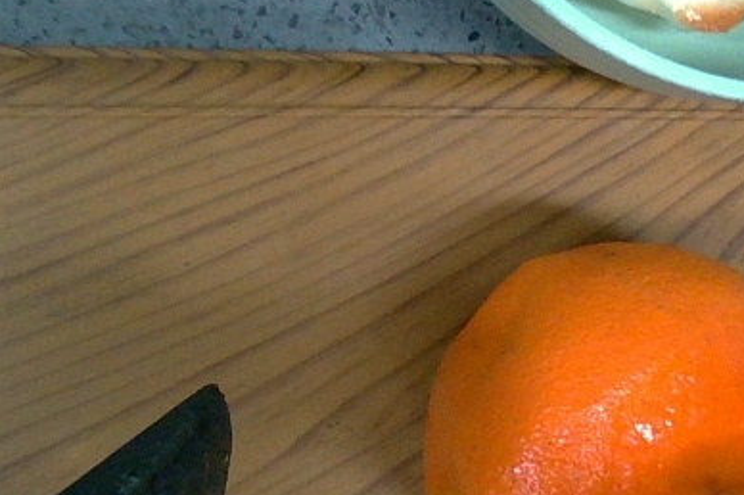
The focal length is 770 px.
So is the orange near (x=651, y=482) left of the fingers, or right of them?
right
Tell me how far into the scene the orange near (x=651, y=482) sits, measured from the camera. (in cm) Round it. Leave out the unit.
10
